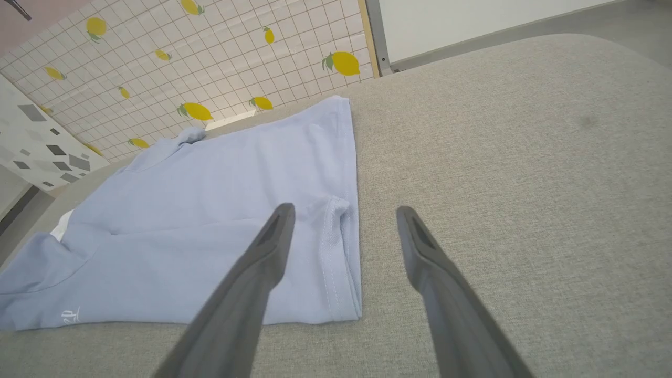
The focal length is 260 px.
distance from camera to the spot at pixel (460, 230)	21 centimeters
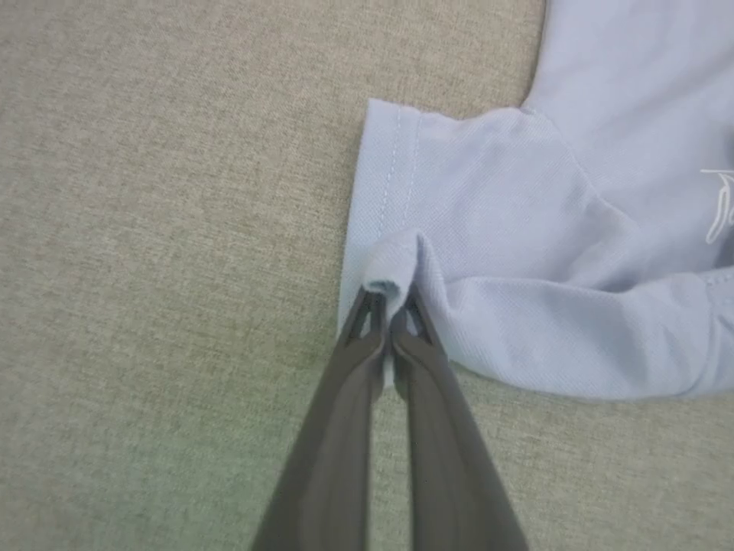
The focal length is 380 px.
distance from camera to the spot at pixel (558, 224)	14 centimeters
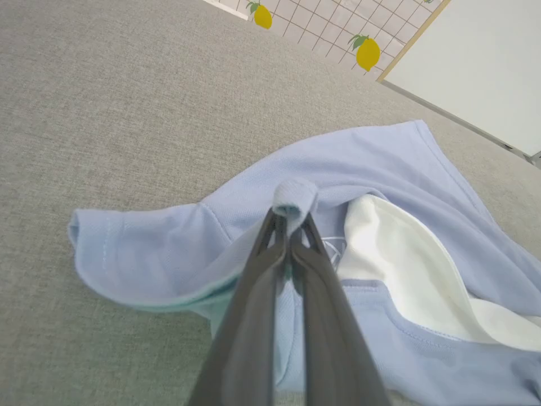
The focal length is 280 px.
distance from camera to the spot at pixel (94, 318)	13 centimeters
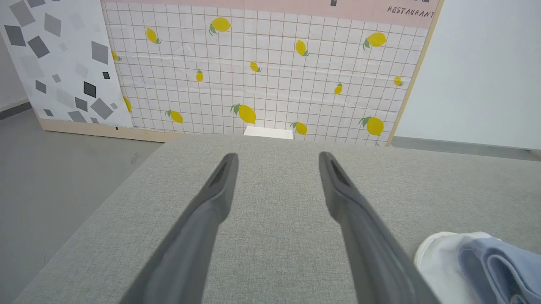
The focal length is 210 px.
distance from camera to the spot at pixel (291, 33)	74 centimeters
